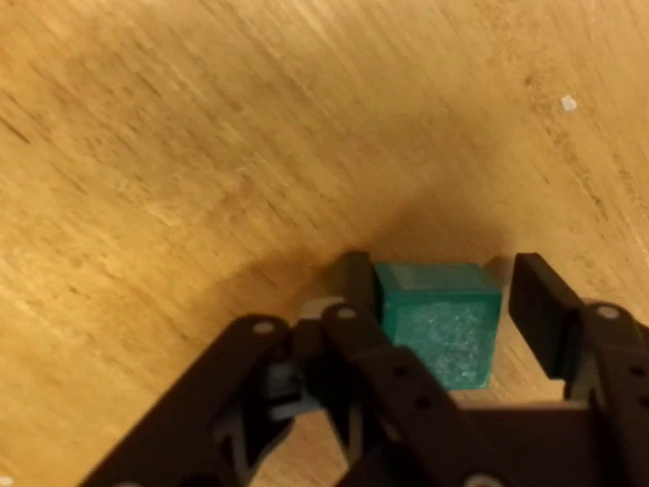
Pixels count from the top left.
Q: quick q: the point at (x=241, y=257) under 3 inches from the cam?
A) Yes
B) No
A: B) No
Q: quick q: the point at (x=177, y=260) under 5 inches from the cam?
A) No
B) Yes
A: A) No
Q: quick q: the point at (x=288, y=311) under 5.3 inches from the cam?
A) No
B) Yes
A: A) No
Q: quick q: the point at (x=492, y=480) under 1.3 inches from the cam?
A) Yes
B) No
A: B) No
